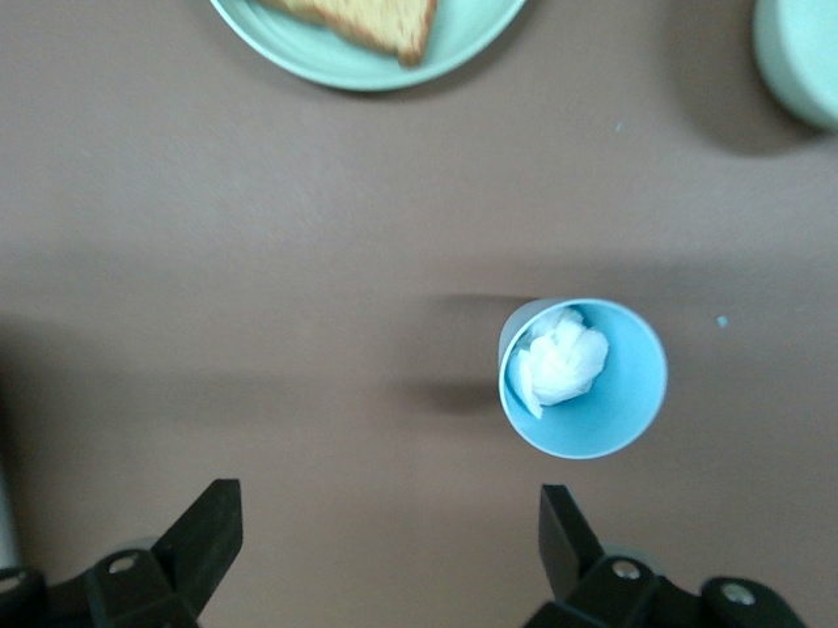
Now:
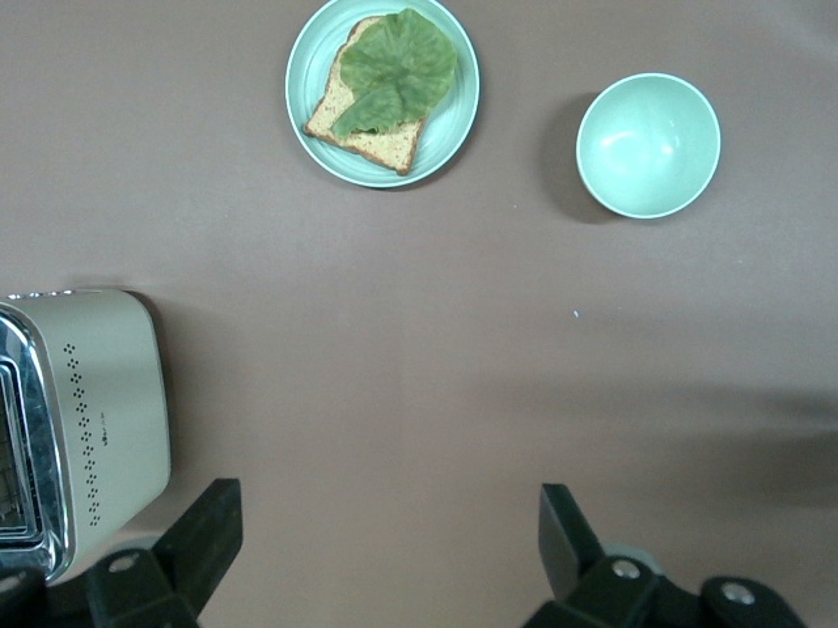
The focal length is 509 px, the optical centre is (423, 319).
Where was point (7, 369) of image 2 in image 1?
out of view
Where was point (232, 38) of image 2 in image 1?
out of view
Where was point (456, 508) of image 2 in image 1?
out of view
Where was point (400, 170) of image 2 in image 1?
[405, 56]
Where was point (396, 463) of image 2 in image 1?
[405, 574]
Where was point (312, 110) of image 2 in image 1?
out of view
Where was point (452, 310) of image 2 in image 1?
[501, 319]
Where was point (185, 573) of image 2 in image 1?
on the gripper
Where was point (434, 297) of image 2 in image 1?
[469, 296]
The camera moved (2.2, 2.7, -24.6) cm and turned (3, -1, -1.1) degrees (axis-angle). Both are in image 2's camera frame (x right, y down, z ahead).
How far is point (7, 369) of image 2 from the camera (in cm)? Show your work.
Same point in image 1: out of view, so can't triangulate
Depth by eye ~ 40.3 cm
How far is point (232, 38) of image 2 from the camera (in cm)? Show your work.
Same point in image 1: out of view, so can't triangulate
Depth by eye ~ 53.3 cm
